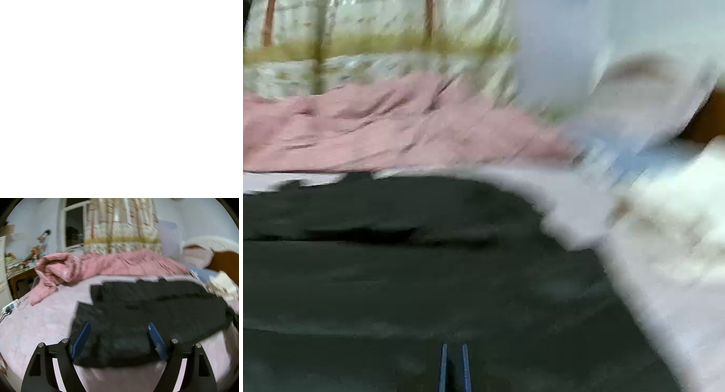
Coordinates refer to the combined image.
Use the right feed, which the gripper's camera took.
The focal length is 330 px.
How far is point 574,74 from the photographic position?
1503mm

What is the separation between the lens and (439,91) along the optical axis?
949 millimetres

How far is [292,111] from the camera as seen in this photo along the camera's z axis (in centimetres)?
73.7

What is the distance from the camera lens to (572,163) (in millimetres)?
777

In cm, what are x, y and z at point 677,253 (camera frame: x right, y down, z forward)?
(22.4, 5.3, 32.5)

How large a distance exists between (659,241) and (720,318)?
141mm

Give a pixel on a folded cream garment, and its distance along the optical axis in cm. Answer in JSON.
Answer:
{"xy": [719, 222], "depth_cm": 28.8}

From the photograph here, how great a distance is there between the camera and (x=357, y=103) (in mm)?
833

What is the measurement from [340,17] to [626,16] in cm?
126.4

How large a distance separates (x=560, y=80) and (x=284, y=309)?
1.570 meters

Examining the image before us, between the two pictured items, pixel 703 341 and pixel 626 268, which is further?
pixel 626 268

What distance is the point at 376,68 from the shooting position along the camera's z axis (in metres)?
1.224

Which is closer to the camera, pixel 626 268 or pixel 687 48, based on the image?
pixel 626 268

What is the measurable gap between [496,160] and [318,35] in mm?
1024

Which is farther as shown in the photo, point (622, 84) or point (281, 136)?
point (622, 84)

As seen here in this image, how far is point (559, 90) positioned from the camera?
59.65 inches

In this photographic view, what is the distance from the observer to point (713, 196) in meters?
0.363

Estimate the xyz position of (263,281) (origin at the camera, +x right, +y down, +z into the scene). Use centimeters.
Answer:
(-14.8, 5.1, 17.5)
